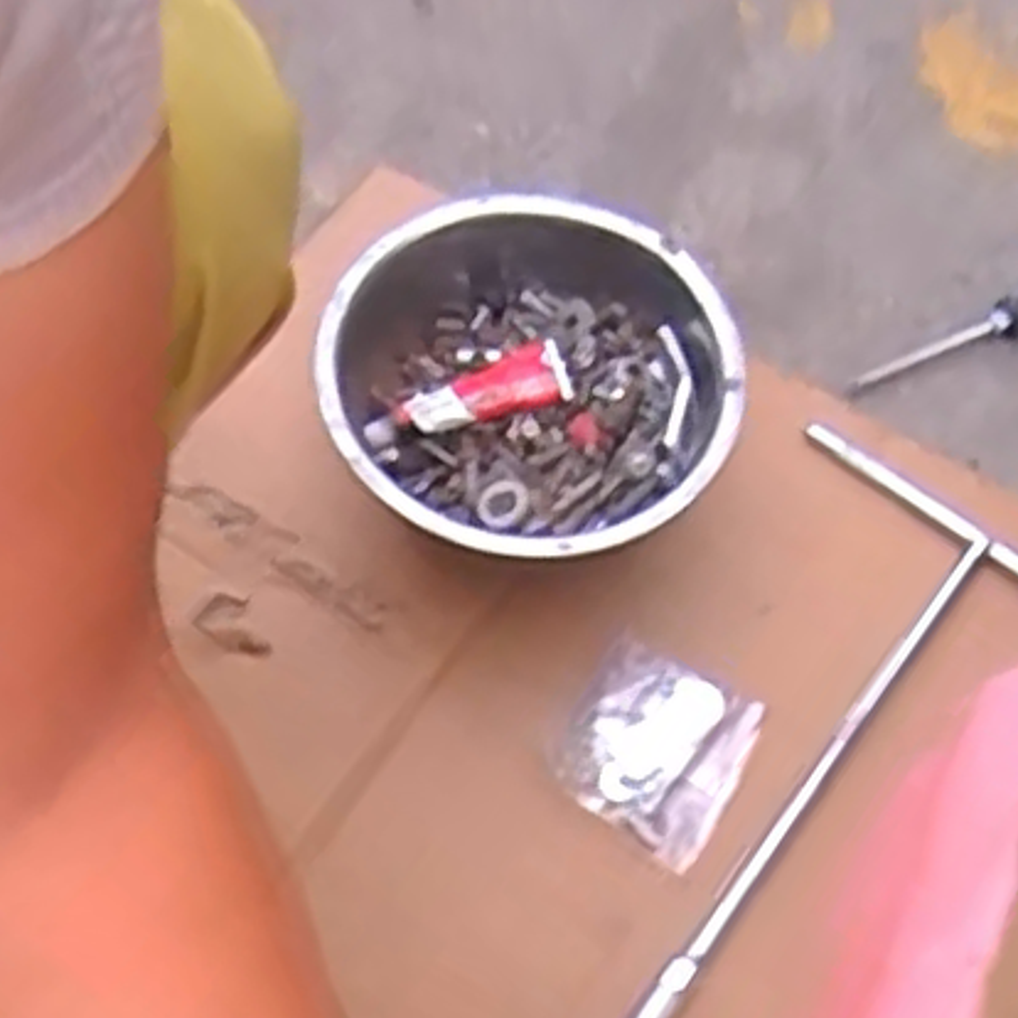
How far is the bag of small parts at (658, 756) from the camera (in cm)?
60.9
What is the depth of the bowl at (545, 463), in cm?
65.8
